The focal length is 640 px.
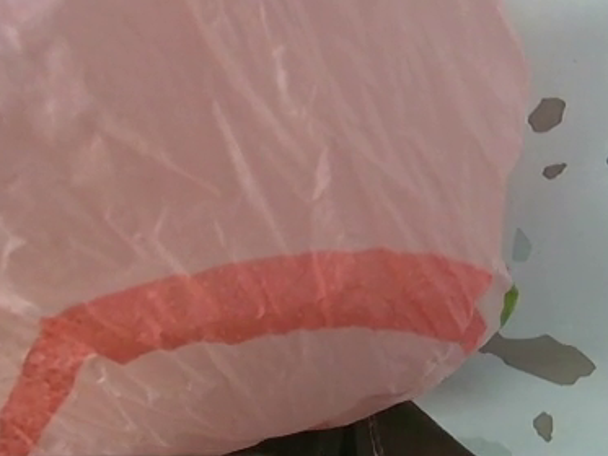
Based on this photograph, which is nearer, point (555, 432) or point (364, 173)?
point (364, 173)

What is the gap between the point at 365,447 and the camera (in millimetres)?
84

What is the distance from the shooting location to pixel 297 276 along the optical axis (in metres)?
0.124

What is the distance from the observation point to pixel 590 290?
145mm

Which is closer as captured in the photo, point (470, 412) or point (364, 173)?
point (364, 173)

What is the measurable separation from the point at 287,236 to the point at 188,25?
51 mm

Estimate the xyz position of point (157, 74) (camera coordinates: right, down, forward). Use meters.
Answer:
(-0.031, -0.033, 0.143)

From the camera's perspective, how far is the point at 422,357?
11.7 centimetres

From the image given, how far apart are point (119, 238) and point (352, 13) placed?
0.068 metres

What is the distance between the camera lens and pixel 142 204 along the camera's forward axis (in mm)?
140

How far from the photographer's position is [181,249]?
0.136 metres

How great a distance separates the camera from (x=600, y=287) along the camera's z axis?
14.4 centimetres

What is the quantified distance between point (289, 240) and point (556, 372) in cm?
7.8

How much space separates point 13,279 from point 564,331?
0.130 m

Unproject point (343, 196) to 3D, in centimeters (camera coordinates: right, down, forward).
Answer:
(0.8, -0.6, 12.9)

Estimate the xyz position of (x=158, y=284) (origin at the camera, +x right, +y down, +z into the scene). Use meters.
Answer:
(-0.030, 0.012, 0.135)

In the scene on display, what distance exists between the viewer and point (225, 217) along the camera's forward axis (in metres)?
0.134

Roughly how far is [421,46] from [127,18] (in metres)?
0.064

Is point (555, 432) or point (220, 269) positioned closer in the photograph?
point (220, 269)

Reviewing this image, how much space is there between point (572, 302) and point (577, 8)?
0.214 feet

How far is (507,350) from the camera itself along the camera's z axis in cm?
15.7
